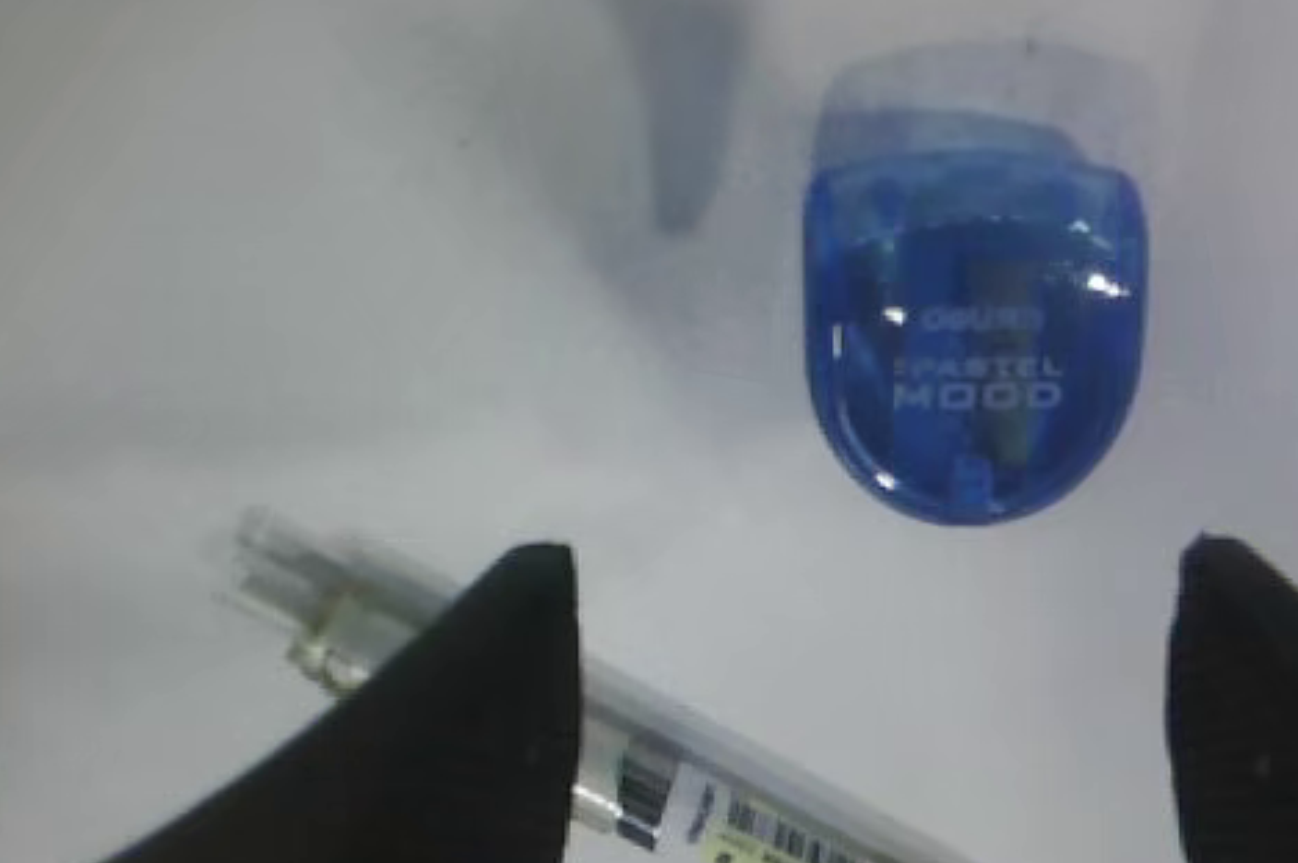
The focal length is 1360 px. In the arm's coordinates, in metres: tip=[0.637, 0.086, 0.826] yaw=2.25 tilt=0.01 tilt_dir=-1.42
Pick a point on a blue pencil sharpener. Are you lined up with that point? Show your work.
Blue pencil sharpener: at (981, 330)
Where the gripper would land: (874, 486)
Error right in the image ≈ 0.011 m
Error up in the image ≈ 0.018 m
Image right, in the arm's axes = (cos(yaw), sin(yaw)) = (cos(2.25), sin(2.25)) = (-0.628, 0.778)
Image up, in the arm's axes = (-sin(yaw), cos(yaw)) = (-0.778, -0.628)
Move = error right * image right + error up * image up = 0.011 * (-0.628, 0.778) + 0.018 * (-0.778, -0.628) = (-0.021, -0.003) m
Goal = tip + move = (0.637, 0.086) + (-0.021, -0.003) = (0.616, 0.083) m
Distance to move = sqrt((-0.021)^2 + (-0.003)^2) = 0.021 m
Lined up (within 0.02 m)? 0.021 >= 0.02, so no
